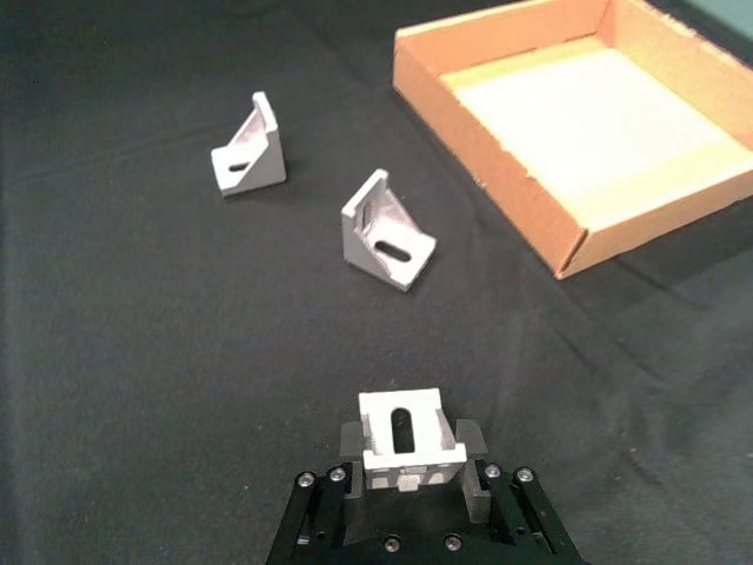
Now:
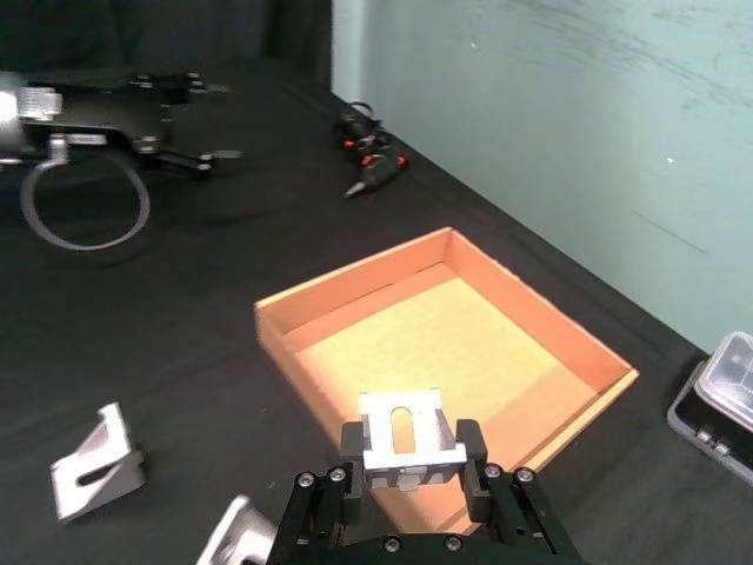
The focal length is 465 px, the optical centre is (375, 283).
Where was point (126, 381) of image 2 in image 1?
hidden
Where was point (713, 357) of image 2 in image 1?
out of view
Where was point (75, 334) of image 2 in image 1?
[221, 67]
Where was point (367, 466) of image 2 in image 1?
on the gripper
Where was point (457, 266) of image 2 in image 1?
[614, 37]
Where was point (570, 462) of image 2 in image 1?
[725, 225]
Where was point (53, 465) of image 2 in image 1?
[209, 159]
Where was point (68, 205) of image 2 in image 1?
out of view
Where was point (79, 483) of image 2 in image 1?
[231, 169]
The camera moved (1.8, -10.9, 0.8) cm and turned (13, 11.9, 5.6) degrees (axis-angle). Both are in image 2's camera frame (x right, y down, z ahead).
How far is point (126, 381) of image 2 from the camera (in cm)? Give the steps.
Same point in image 1: hidden, so can't triangulate
Estimated depth: about 31.9 cm
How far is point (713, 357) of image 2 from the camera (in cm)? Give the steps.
Same point in image 1: out of view, so can't triangulate
Estimated depth: about 35.1 cm
